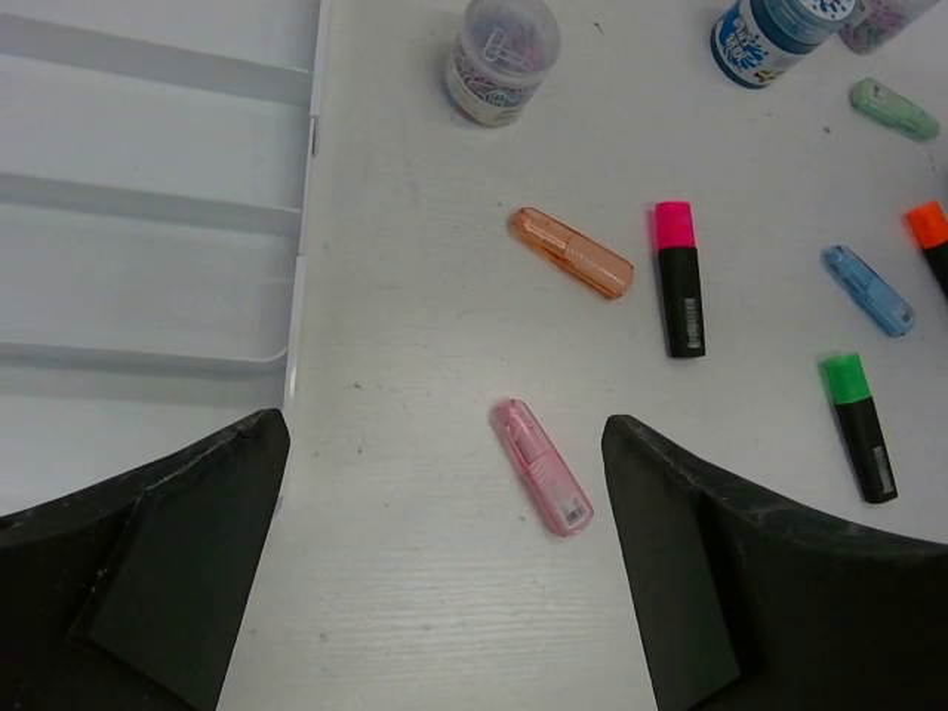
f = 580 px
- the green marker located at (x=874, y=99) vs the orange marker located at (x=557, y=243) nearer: The orange marker.
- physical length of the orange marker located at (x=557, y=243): 8.4 centimetres.
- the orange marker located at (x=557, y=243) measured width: 2.4 centimetres.
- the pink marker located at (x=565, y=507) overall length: 8.5 centimetres.
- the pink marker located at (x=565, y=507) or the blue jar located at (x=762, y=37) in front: The pink marker.
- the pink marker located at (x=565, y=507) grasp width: 2.3 centimetres.
